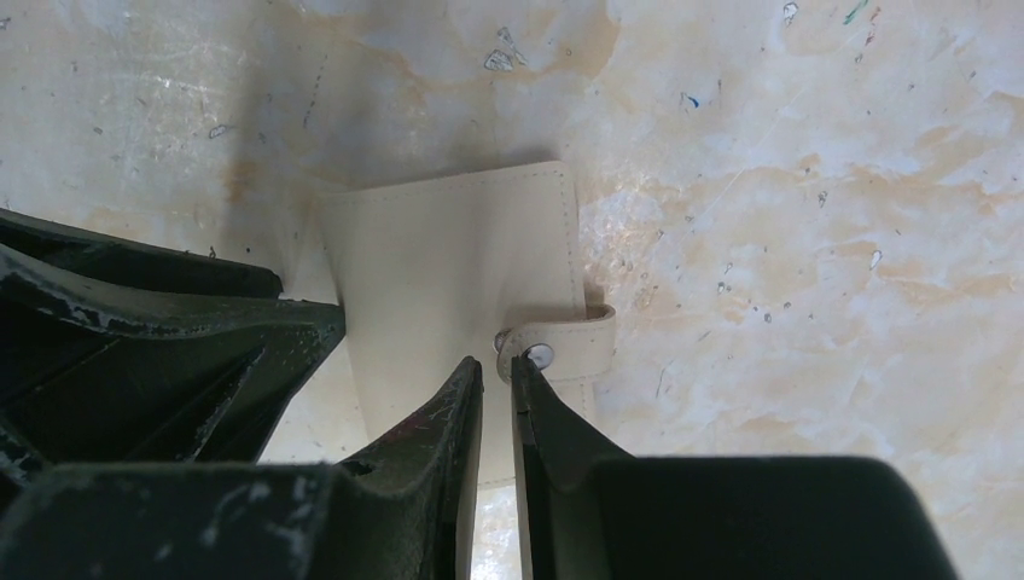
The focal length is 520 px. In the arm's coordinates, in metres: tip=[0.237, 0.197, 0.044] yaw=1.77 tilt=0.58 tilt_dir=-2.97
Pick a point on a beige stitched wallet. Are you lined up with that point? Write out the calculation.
Beige stitched wallet: at (453, 253)
Where the gripper would land: (498, 339)
Error right in the picture ≈ -0.014 m
Error up in the picture ≈ 0.027 m
Picture right, in the arm's axes = (cos(yaw), sin(yaw)) = (cos(1.77), sin(1.77)) = (-0.198, 0.980)
Picture up, in the arm's axes = (-sin(yaw), cos(yaw)) = (-0.980, -0.198)
Move = error right · picture right + error up · picture up = -0.014 · (-0.198, 0.980) + 0.027 · (-0.980, -0.198) = (-0.024, -0.019) m
New position = tip + move = (0.237, 0.197) + (-0.024, -0.019) = (0.213, 0.178) m
Length of the move = √((-0.024)² + (-0.019)²) = 0.031 m
Lined up (within 0.02 m)? 0.031 ≥ 0.02, so no
